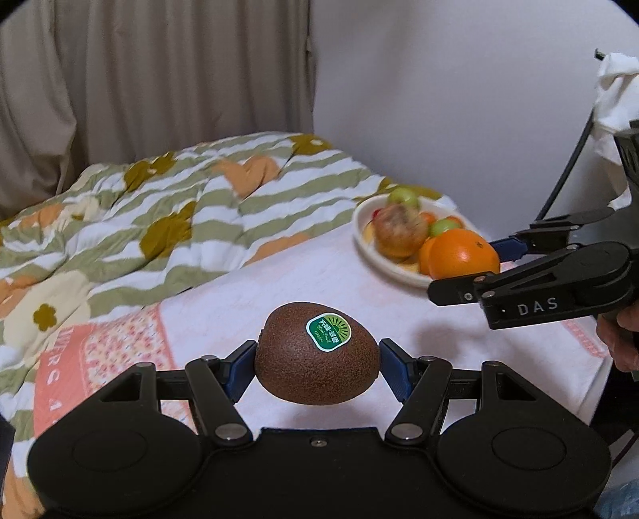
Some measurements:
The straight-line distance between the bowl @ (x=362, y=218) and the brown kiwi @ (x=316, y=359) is 331 millimeters.
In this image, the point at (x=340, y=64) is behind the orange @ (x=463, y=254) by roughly 849 millimeters.
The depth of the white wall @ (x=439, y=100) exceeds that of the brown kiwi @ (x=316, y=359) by 662 millimeters.
